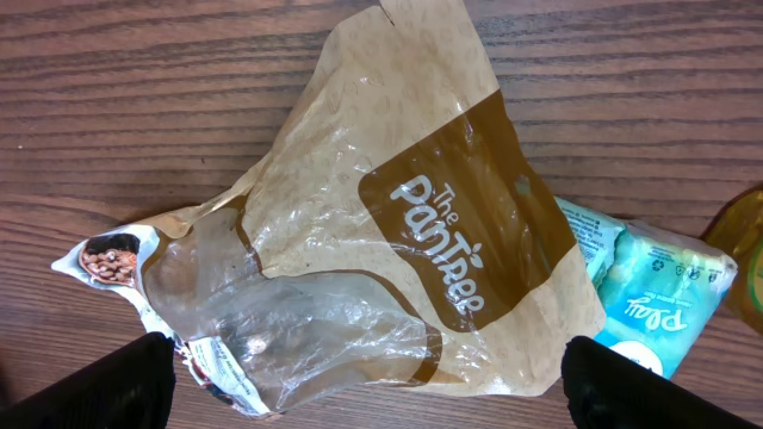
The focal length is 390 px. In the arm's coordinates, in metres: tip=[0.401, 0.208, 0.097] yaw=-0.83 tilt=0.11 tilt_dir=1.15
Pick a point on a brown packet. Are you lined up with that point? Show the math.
Brown packet: pixel (377, 267)
Spot straight below the gripper: (383, 268)
Error right in the image: about -0.002 m
Error up in the image: about -0.001 m
Image right, in the arm's axes = (cos(yaw), sin(yaw)) = (cos(-0.83), sin(-0.83)) = (0.675, -0.738)
Image up, in the arm's axes = (-sin(yaw), cos(yaw)) = (0.738, 0.675)
Move = error right * image right + error up * image up = -0.002 * (0.675, -0.738) + (-0.001) * (0.738, 0.675) = (-0.002, 0.001) m
Goal = tip + move = (0.401, 0.208) + (-0.002, 0.001) = (0.399, 0.209) m
Length of the move = sqrt((-0.002)^2 + 0.001^2) = 0.002 m
Lined up (within 0.02 m)? 0.002 < 0.02, so yes
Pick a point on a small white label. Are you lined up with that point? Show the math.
Small white label: pixel (216, 362)
Spot straight below the gripper: (383, 268)
Error right in the image: about -0.082 m
Error up in the image: about -0.067 m
Image right, in the arm's axes = (cos(yaw), sin(yaw)) = (cos(-0.83), sin(-0.83)) = (0.675, -0.738)
Image up, in the arm's axes = (-sin(yaw), cos(yaw)) = (0.738, 0.675)
Move = error right * image right + error up * image up = -0.082 * (0.675, -0.738) + (-0.067) * (0.738, 0.675) = (-0.105, 0.015) m
Goal = tip + move = (0.401, 0.208) + (-0.105, 0.015) = (0.296, 0.223) m
Length of the move = sqrt((-0.105)^2 + 0.015^2) = 0.106 m
Lined up (within 0.02 m)? 0.106 >= 0.02, so no
